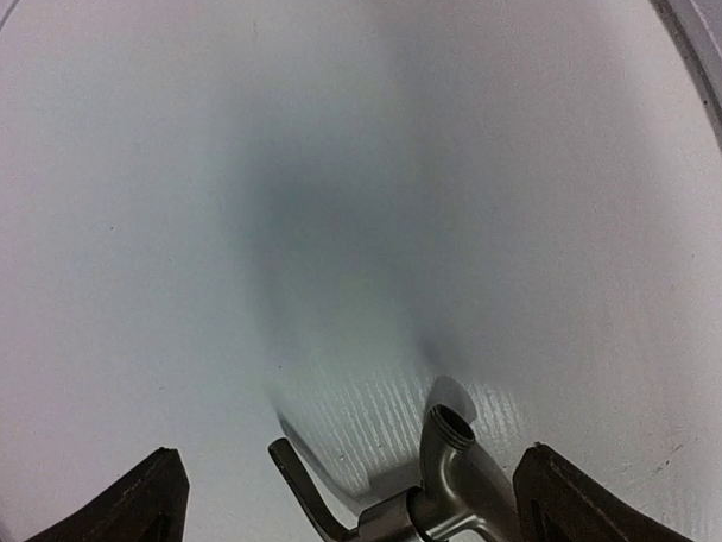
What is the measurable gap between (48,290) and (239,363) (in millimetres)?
162

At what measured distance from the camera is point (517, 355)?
13.3 centimetres

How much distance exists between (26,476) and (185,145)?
435mm

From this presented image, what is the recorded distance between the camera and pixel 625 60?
105 millimetres

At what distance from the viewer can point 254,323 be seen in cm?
16.4

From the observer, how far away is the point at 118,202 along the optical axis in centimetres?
18.0

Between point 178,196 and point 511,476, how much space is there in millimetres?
181

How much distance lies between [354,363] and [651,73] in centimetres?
15.1

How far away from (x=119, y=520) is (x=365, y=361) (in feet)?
0.342

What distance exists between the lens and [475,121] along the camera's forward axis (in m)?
0.125

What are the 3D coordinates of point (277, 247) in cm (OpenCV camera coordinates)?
(-3.2, -0.9, 15.5)

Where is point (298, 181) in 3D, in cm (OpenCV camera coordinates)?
(-2.3, -3.3, 14.7)

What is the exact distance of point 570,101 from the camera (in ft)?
0.373

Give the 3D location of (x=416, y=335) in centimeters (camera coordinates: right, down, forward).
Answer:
(2.0, 2.3, 14.3)

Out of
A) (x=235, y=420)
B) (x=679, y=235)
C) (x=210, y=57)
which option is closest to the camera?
(x=679, y=235)

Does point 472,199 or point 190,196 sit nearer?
point 472,199

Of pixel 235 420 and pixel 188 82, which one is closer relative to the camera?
pixel 188 82

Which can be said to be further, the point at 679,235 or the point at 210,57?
the point at 210,57

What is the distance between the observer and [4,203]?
22.5 centimetres

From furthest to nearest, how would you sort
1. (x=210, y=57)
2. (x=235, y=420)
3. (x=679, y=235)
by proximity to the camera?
(x=235, y=420) > (x=210, y=57) > (x=679, y=235)

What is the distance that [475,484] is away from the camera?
12.7 cm

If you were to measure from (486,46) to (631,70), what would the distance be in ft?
0.167

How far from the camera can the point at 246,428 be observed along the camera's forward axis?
176 mm
